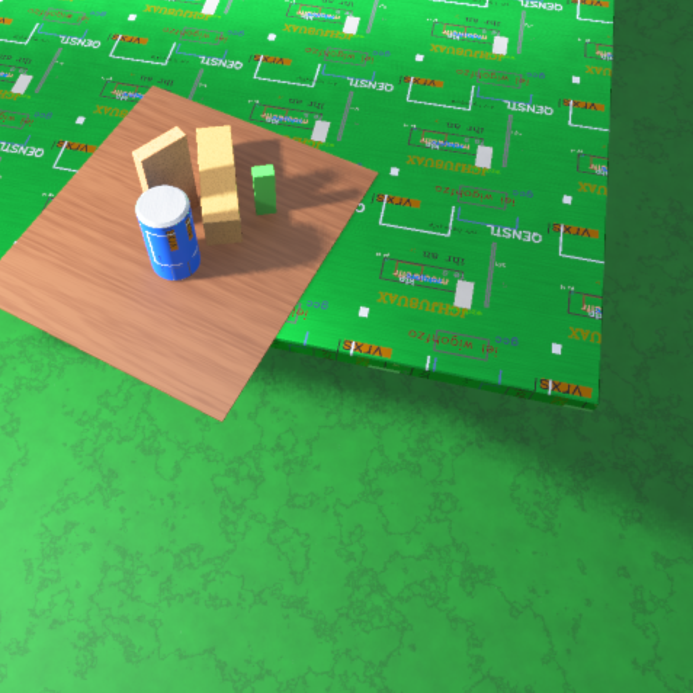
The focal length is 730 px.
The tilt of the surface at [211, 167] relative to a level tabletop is 0 degrees.
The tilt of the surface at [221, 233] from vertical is 0 degrees.
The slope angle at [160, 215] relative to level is 2 degrees.
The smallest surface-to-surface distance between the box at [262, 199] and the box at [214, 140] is 2 cm.
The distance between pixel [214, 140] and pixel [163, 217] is 21 cm.
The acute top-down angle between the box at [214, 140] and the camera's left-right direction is 82 degrees.
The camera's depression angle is 61 degrees.
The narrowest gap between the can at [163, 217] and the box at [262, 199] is 10 cm.
